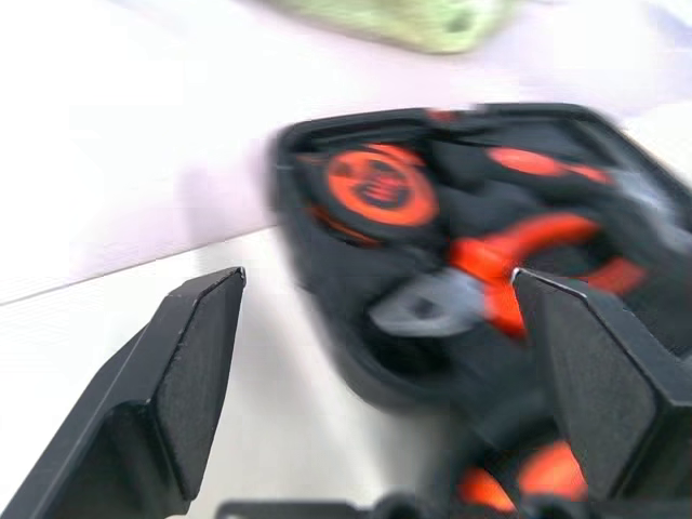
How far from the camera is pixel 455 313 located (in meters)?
0.148

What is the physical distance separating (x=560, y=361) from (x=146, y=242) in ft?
0.445

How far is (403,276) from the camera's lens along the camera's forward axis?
156 mm

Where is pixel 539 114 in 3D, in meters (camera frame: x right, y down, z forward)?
(0.109, -0.084, 0.239)

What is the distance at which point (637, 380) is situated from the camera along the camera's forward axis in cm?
6.4

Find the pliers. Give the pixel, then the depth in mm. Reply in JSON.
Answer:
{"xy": [476, 277], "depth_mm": 161}

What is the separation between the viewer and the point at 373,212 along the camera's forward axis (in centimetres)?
16.9

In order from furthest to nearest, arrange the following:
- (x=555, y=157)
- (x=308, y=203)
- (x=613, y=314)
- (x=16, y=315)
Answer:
(x=555, y=157) > (x=308, y=203) > (x=16, y=315) > (x=613, y=314)

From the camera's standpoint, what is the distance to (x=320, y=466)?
0.128 m

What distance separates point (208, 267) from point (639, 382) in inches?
5.21

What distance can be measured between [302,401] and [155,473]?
76 mm

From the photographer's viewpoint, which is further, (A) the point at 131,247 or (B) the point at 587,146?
(B) the point at 587,146

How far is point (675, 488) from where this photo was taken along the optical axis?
61mm

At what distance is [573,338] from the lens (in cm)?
8.0

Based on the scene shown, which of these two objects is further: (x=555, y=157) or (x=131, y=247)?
(x=555, y=157)

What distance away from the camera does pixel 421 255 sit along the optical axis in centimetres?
16.3

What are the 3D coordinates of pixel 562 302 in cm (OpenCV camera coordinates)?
(4.3, 0.8, 8.3)

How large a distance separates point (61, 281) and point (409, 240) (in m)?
0.121
